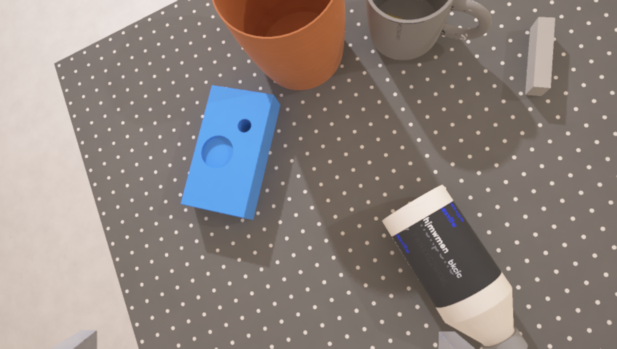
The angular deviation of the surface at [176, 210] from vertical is 90 deg.
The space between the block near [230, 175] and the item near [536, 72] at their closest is 228 millimetres.
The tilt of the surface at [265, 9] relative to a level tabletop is 84 deg.
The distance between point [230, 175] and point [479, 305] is 229 millimetres.
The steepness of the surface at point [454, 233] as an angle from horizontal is 22 deg.
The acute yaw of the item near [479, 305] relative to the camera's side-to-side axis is 60 deg.
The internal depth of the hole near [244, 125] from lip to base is 25 millimetres.
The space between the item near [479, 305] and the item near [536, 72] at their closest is 119 millimetres.
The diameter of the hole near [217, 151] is 31 millimetres.
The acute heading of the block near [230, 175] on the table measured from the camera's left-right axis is 78 deg.
